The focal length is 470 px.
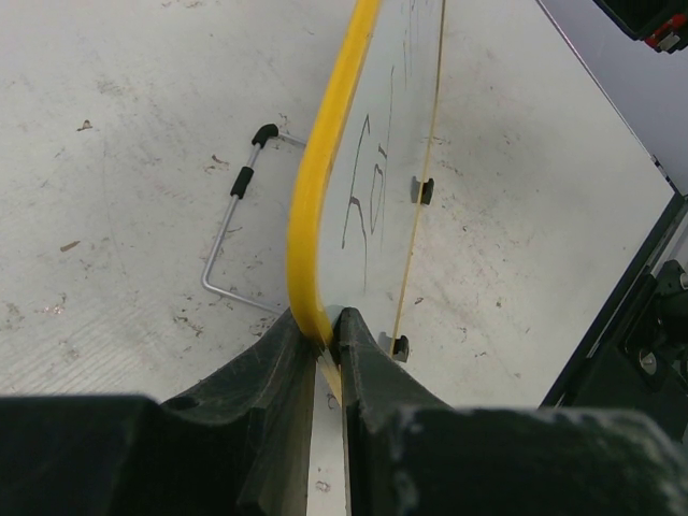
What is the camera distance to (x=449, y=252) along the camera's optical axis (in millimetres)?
450

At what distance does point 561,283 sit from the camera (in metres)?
0.509

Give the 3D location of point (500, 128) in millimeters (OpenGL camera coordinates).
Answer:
(184, 152, -548)

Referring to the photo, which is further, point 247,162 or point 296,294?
point 247,162

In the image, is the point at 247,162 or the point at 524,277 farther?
the point at 524,277

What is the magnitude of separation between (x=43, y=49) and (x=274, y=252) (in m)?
0.224

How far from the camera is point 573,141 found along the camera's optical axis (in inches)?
23.93

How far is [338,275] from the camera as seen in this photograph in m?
0.120

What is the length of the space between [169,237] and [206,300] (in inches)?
2.11

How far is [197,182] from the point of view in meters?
0.357

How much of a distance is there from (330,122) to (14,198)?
0.289 meters

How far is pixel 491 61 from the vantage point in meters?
0.584

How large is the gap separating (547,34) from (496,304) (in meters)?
0.447

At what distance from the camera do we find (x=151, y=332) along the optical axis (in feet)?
1.012

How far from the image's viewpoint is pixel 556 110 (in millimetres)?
614

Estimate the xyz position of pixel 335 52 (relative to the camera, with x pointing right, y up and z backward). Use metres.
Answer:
(-0.008, 0.206, -0.467)

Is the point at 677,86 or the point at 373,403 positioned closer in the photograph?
the point at 373,403

